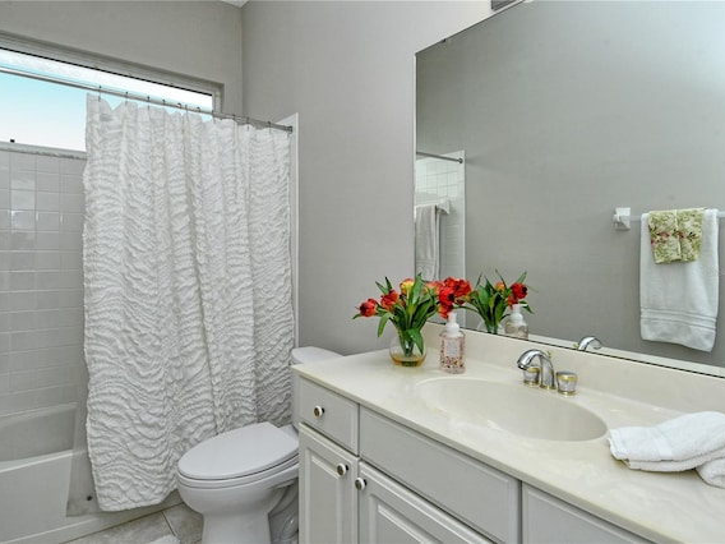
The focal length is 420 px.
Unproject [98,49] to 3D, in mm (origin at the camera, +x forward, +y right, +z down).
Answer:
(2363, -1539, -1298)

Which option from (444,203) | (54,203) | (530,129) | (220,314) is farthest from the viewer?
(54,203)

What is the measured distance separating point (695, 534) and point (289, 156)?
7.05 ft

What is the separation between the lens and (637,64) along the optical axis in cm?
108

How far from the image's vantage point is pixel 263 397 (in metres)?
2.18

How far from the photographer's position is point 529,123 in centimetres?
132

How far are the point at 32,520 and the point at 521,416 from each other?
199 centimetres

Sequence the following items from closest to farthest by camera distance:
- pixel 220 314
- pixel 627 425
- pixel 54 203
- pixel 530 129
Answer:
1. pixel 627 425
2. pixel 530 129
3. pixel 220 314
4. pixel 54 203

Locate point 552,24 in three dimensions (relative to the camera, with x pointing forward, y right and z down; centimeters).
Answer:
(126, 56, -73)

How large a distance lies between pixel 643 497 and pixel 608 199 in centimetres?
75

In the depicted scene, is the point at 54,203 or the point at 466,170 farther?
the point at 54,203

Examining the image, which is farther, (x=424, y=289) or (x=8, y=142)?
(x=8, y=142)

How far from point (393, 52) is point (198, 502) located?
187 centimetres

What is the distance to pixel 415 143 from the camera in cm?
162

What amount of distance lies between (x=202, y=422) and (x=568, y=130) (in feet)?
6.15

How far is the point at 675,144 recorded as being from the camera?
1.01 m

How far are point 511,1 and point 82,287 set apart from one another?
254 centimetres

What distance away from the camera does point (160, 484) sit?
1807 mm

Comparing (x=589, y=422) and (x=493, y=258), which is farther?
(x=493, y=258)

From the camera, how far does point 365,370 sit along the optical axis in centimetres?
132

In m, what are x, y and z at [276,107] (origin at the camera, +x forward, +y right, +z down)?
(2.46, -0.52, -0.98)

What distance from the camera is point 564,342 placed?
3.99 ft

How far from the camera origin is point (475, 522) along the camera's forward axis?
0.80 m
